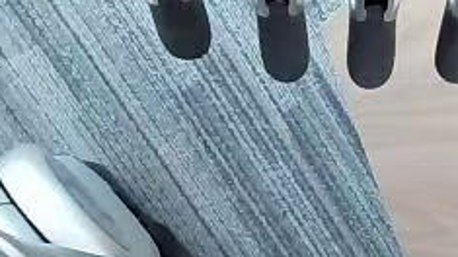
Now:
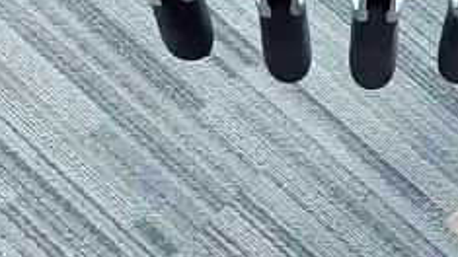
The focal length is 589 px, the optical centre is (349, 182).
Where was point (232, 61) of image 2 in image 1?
out of view
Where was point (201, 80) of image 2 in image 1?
out of view
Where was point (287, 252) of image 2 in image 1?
hidden
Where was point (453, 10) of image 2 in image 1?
on the gripper
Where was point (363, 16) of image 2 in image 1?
on the gripper
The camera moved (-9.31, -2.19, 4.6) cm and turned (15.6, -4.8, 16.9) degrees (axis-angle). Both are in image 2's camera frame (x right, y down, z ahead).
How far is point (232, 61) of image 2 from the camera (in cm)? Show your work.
Match in image 1: out of view, so can't triangulate
Depth by eye ≈ 63.2 cm
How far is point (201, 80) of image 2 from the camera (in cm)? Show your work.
Match in image 1: out of view, so can't triangulate
Depth by eye ≈ 61.9 cm
